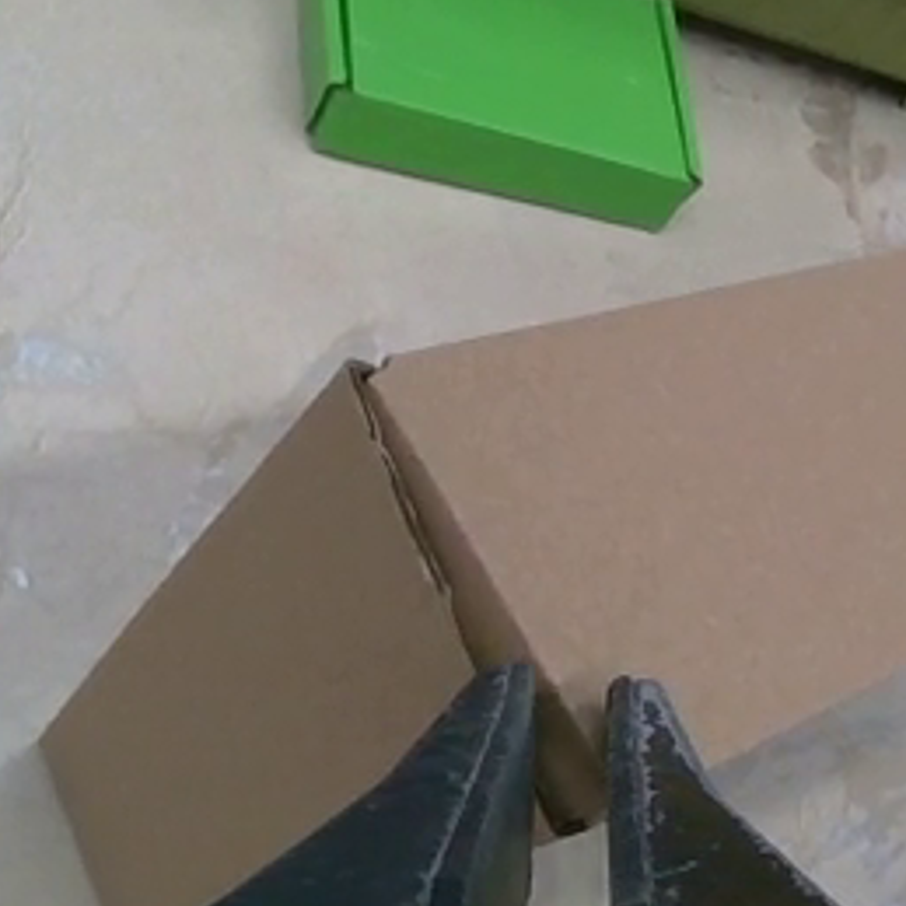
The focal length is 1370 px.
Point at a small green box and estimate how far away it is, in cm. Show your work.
Location: (473, 64)
Edge pixels: (301, 12), (686, 102)
Size in the image = sqrt((686 - 301)^2 + (102 - 12)^2) = 395 px
True size ≈ 13.1 cm
Depth = focal length * true size / size in the image = 1370 * 13.1 / 395 = 45.4 cm
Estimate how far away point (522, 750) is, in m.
0.139
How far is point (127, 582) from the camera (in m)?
0.321
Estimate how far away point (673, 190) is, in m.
0.449
